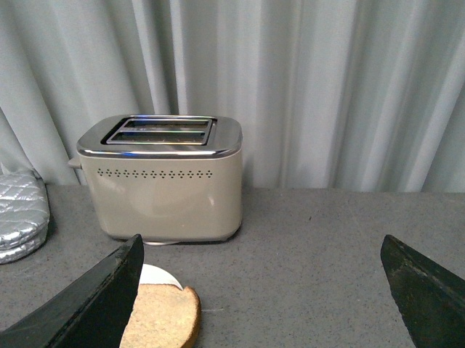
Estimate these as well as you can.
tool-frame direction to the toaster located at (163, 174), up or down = down
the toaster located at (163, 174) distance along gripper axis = 0.285 metres
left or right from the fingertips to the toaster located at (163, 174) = left
